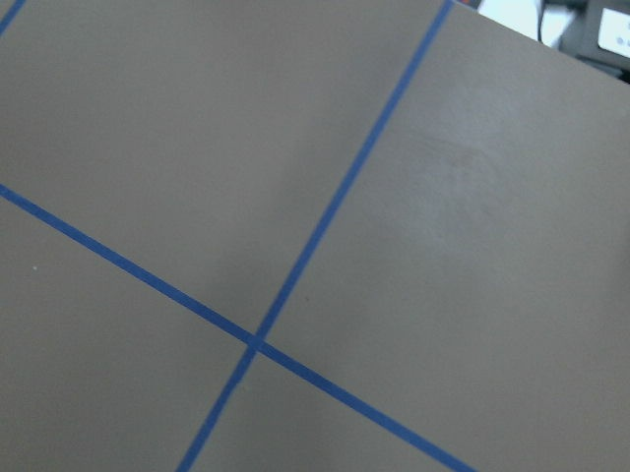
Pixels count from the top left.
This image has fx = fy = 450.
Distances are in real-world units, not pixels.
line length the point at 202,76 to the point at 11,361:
318 mm
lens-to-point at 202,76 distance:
466 mm
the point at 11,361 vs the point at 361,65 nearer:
the point at 11,361
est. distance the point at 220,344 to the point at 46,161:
247 mm
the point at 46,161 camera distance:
438 mm
